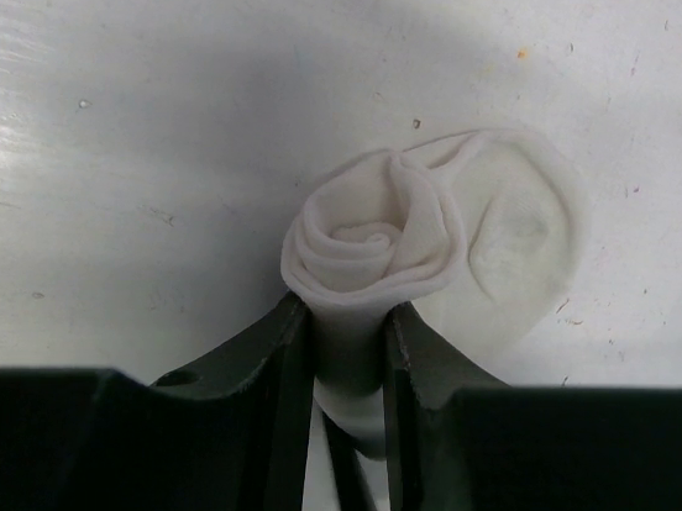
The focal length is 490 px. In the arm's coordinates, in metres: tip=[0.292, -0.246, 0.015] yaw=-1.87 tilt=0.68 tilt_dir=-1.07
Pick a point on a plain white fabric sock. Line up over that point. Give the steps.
Plain white fabric sock: at (452, 258)
Going straight down, the gripper lands at: (338, 278)
Gap right in the picture ≈ 0.016 m
Gap up in the picture ≈ 0.020 m
Picture right, in the arm's axes = (cos(yaw), sin(yaw)) = (cos(-1.87), sin(-1.87)) = (-0.295, -0.956)
Picture up, in the arm's axes = (-sin(yaw), cos(yaw)) = (0.956, -0.295)
Move = gap right * picture right + gap up * picture up = 0.016 * (-0.295, -0.956) + 0.020 * (0.956, -0.295) = (0.014, -0.021) m
Target = tip + move = (0.292, -0.246) + (0.014, -0.021) = (0.306, -0.267) m
Length of the move = sqrt(0.014^2 + (-0.021)^2) = 0.025 m
Lined up already (within 0.02 m)? 0.025 >= 0.02, so no
